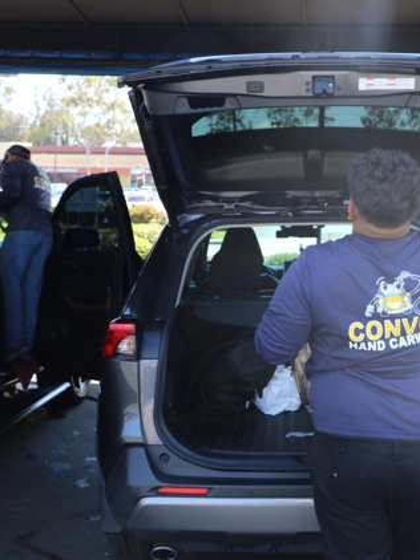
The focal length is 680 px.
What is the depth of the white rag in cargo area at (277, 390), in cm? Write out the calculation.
Endpoints: (277, 365), (277, 414)
Physical size ≈ 27.1 cm
Apparent size = 414 − 365 = 49 px
Distance from the camera = focal length × physical size / apparent size = 680 × 27.1 / 49 = 376.1 cm
